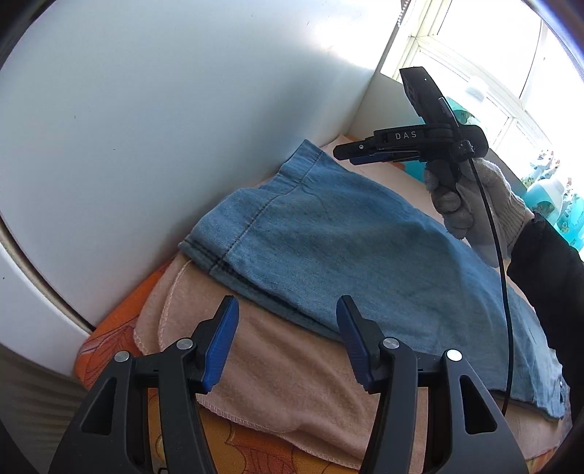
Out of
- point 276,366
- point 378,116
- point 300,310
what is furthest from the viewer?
point 378,116

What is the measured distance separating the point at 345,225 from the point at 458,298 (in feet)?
0.487

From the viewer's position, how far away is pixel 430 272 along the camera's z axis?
0.192m

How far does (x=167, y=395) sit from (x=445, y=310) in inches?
8.74

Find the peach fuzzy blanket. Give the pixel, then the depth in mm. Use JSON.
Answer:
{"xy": [292, 368], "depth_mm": 112}

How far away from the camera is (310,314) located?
0.436 ft

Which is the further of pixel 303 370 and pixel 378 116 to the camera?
pixel 378 116

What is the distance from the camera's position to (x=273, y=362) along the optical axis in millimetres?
111

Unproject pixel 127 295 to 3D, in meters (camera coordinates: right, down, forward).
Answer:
(-0.111, 0.036, 0.122)

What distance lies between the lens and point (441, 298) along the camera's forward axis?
177 millimetres

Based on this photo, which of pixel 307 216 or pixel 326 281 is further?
pixel 307 216

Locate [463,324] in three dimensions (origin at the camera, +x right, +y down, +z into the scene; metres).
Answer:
(0.172, 0.080, 0.160)

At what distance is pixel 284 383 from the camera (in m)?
0.104

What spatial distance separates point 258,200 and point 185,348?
13.7 cm

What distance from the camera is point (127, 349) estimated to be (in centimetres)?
9.2

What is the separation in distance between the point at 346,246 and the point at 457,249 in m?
0.187

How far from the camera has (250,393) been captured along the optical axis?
96mm

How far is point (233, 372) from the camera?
0.336ft

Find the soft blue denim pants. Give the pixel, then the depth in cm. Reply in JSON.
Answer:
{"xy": [347, 248], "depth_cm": 17.6}
